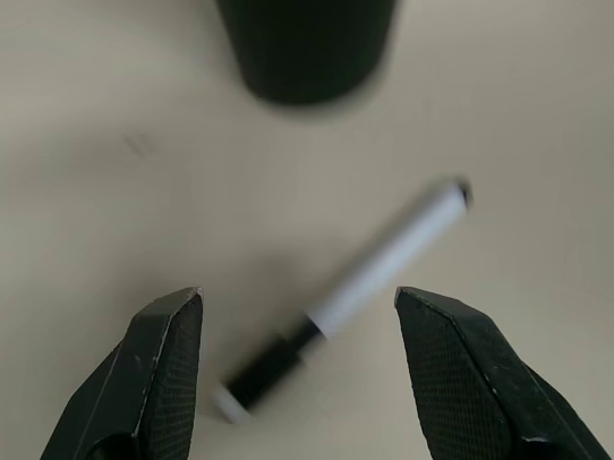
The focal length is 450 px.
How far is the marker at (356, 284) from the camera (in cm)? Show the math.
Real size ≈ 11.1 cm
Endpoints: (222, 410), (465, 183)
Size in pixels = √((465 - 222)² + (410 - 183)²) = 333 px
Distance = focal length × real size / size in pixels = 450 × 11.1 / 333 = 15.0 cm
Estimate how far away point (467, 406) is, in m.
0.070
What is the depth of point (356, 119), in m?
0.168
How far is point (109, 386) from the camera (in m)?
0.066
